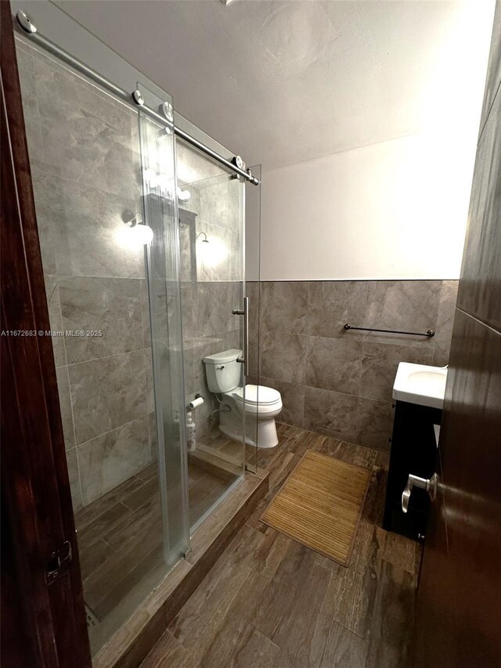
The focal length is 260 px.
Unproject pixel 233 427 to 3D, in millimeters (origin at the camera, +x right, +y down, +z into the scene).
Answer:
(-138, 762, 2121)

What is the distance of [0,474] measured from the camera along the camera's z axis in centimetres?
34

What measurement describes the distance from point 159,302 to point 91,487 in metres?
1.18

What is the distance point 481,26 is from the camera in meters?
1.17

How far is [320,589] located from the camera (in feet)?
4.11

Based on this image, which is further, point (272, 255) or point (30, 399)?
point (272, 255)

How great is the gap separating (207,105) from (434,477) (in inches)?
89.4

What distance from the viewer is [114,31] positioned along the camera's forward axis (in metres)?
1.21

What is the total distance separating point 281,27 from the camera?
118 cm

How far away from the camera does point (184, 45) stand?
128 centimetres

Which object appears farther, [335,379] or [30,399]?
[335,379]

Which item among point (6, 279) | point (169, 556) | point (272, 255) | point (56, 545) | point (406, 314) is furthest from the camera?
point (272, 255)

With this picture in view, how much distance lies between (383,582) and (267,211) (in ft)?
9.15

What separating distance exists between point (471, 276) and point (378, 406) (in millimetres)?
1920

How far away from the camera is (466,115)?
1.70 m

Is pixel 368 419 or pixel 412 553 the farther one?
pixel 368 419

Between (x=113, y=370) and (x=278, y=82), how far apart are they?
1.92 meters

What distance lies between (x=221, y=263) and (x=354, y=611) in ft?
7.12

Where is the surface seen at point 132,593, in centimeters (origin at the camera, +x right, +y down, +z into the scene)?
(-51, 112, 111)

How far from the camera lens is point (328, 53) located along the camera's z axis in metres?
1.30

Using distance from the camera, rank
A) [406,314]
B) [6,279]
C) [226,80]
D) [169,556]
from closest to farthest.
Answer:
[6,279] < [169,556] < [226,80] < [406,314]

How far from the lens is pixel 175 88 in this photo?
1559mm

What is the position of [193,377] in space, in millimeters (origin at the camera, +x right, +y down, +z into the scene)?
(-439, 339, 2004)
